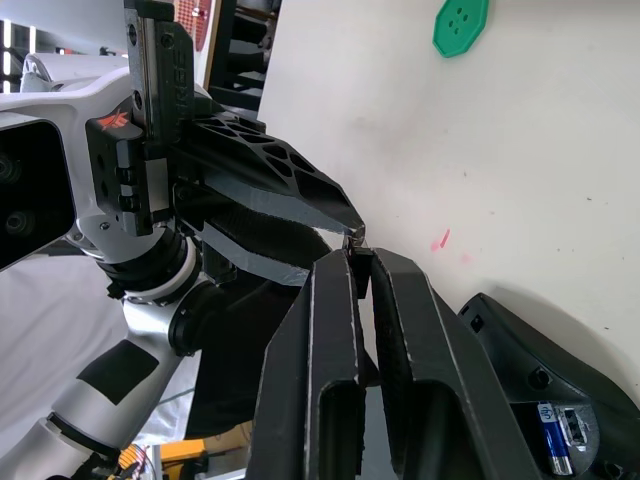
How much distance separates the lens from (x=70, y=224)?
142mm

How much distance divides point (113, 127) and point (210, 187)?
4.1 cm

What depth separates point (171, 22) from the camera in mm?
123

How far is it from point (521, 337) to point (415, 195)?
5.28 inches

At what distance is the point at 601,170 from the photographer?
0.597ft

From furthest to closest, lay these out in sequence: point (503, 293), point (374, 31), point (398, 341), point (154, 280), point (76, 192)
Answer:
point (374, 31), point (154, 280), point (503, 293), point (76, 192), point (398, 341)

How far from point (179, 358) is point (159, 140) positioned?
26.6cm

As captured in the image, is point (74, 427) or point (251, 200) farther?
point (74, 427)

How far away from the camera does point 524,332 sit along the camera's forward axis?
0.653 ft

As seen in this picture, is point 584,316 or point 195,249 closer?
point 584,316

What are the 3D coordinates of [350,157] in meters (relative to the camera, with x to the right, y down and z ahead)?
(0.029, -0.078, 0.382)

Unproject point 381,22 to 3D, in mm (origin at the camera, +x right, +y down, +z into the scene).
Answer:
(54, -192, 348)

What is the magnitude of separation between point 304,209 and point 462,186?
0.17 meters

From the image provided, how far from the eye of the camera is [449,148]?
26.9 cm

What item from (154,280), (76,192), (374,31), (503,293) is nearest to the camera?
(76,192)

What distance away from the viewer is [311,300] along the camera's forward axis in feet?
0.24

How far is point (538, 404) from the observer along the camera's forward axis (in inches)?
7.13

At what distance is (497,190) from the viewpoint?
0.23 m

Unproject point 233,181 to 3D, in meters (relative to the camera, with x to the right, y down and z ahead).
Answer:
(-0.028, -0.018, 0.124)

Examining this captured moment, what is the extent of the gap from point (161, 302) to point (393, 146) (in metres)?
0.22

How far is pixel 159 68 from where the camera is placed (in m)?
0.13

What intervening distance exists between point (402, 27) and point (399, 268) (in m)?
0.30
